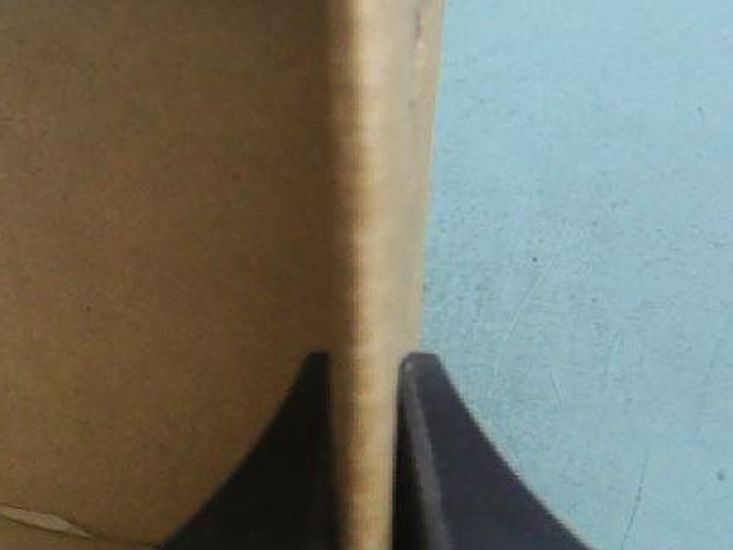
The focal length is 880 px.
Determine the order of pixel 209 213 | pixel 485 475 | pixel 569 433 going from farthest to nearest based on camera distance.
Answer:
pixel 569 433
pixel 209 213
pixel 485 475

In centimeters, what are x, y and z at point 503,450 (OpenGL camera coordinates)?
(5.7, -7.3, -37.9)

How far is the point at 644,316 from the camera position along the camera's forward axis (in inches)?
15.74

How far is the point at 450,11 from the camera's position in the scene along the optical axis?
1.432 ft

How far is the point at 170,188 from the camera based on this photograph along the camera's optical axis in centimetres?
18.6

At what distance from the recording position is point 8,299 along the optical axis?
198 mm

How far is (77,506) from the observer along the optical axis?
216mm

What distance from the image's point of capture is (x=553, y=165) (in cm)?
41.7

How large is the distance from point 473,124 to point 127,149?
0.858ft

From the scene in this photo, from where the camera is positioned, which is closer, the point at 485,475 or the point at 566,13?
the point at 485,475

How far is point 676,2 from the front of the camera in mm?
447

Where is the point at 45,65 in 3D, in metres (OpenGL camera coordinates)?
(-0.066, 0.043, -0.179)

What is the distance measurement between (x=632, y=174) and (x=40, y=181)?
0.304 metres

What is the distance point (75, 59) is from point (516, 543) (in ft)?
0.461

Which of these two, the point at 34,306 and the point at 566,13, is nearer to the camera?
the point at 34,306

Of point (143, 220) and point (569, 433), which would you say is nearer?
point (143, 220)

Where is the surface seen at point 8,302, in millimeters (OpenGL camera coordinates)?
(-80, -6, -199)

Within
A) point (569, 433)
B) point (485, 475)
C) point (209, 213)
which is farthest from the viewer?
point (569, 433)

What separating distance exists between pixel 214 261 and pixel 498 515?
0.390 ft

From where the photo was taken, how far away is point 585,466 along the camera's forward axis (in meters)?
0.380

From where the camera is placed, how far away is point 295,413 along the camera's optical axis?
102 mm

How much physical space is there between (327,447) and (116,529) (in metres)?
0.141

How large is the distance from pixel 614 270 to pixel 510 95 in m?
0.097
